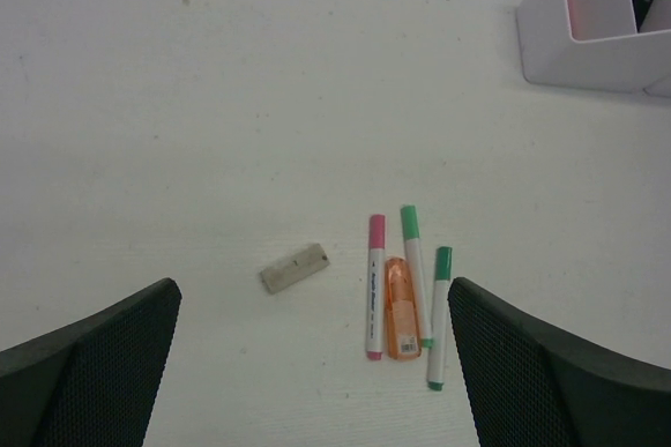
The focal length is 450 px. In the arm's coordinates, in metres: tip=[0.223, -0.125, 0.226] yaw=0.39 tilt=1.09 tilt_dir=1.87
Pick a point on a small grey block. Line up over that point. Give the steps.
Small grey block: at (299, 266)
Spot straight below the gripper: (272, 331)
Offset right in the image ≈ 0.020 m
Offset up in the image ≈ 0.052 m
Image right, in the arm's axes = (cos(yaw), sin(yaw)) = (cos(0.39), sin(0.39)) = (0.925, 0.380)
Image up, in the arm's axes = (-sin(yaw), cos(yaw)) = (-0.380, 0.925)
Move = offset right · image right + offset up · image up = 0.020 · (0.925, 0.380) + 0.052 · (-0.380, 0.925) = (-0.001, 0.056) m
New position = tip + move = (0.223, -0.125) + (-0.001, 0.056) = (0.222, -0.069) m
Length of the move = √((-0.001)² + 0.056²) = 0.056 m
Already lined up (within 0.02 m)? 0.056 ≥ 0.02, so no
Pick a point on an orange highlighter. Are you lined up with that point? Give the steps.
Orange highlighter: at (402, 329)
Spot straight below the gripper: (272, 331)
Offset right in the image ≈ 0.106 m
Offset up in the image ≈ 0.002 m
Image right, in the arm's axes = (cos(yaw), sin(yaw)) = (cos(0.39), sin(0.39)) = (0.925, 0.380)
Image up, in the arm's axes = (-sin(yaw), cos(yaw)) = (-0.380, 0.925)
Move = offset right · image right + offset up · image up = 0.106 · (0.925, 0.380) + 0.002 · (-0.380, 0.925) = (0.097, 0.042) m
New position = tip + move = (0.223, -0.125) + (0.097, 0.042) = (0.320, -0.083) m
Length of the move = √(0.097² + 0.042²) = 0.106 m
Lined up (within 0.02 m)? 0.106 ≥ 0.02, so no
